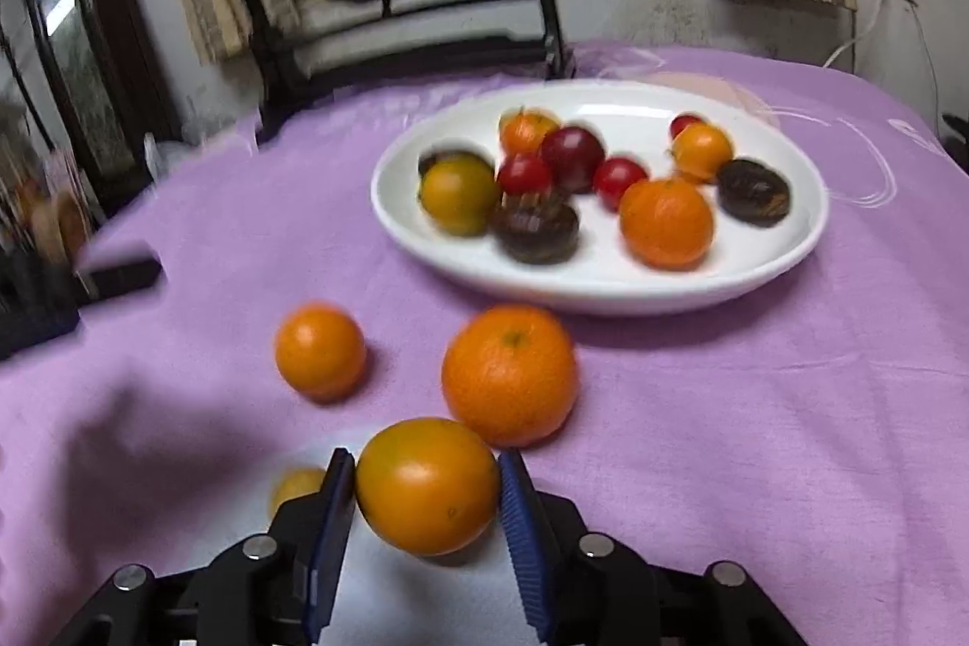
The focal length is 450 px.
1. Going to the large orange at pixel (511, 374) after the small orange at pixel (318, 341), would the gripper head right or left?
Right
2. If the image were wrongly displayed as its mirror image, which way would one look from the small orange at pixel (318, 341) to find the cherry tomato at pixel (618, 175), left or right?
Left
